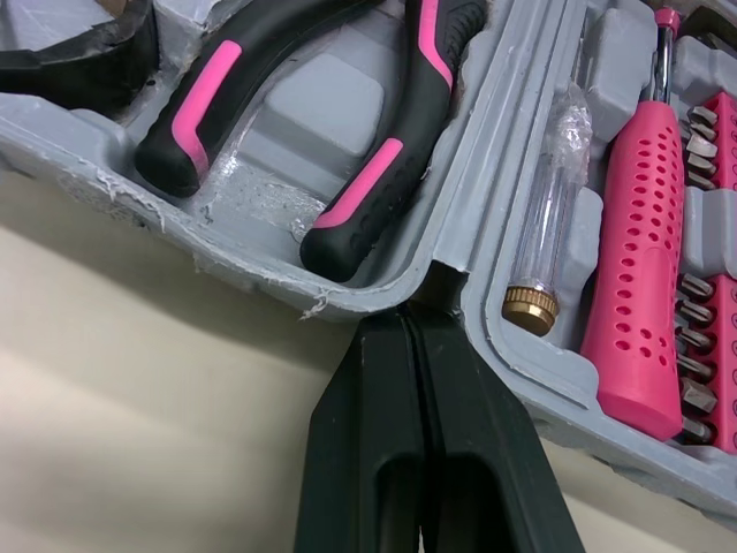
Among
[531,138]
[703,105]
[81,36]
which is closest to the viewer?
[81,36]

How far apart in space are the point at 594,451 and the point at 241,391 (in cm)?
7.5

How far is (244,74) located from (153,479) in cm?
8.4

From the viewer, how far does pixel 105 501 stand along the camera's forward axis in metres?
0.084

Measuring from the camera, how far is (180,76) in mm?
100

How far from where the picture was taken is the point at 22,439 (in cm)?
8.4

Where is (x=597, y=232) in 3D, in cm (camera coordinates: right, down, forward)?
(6.1, -1.2, 11.6)

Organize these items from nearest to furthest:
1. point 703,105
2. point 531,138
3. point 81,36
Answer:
1. point 81,36
2. point 531,138
3. point 703,105

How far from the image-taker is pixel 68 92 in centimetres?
8.4

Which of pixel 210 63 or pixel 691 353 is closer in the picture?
pixel 210 63

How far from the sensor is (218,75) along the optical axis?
90mm

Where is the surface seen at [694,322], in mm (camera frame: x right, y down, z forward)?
(88, 11, 117)

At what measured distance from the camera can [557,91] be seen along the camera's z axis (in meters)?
0.121

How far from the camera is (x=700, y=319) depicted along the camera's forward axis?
11.6cm

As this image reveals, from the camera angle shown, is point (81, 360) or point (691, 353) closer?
point (81, 360)

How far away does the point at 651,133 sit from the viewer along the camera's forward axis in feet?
0.432

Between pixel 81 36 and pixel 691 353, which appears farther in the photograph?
pixel 691 353

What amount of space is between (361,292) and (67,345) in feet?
0.203

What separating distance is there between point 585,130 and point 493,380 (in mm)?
85

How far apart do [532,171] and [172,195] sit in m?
0.078

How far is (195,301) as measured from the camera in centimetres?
9.8

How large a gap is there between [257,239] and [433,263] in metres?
0.038

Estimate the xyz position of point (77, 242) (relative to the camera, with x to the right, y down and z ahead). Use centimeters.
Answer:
(-5.8, -0.7, 9.4)
